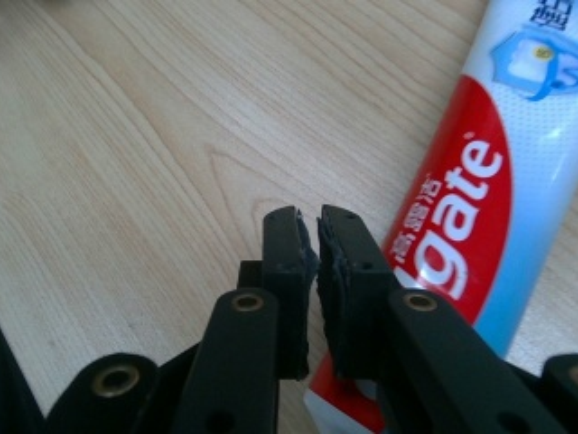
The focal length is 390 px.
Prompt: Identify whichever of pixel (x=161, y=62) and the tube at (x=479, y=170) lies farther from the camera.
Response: pixel (x=161, y=62)

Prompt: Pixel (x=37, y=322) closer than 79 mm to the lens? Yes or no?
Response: no

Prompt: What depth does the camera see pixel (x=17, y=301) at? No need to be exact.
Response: about 14 cm

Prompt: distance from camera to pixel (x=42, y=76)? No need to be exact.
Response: about 18 cm

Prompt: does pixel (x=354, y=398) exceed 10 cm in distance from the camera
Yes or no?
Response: no

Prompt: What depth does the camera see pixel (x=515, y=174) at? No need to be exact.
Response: about 10 cm

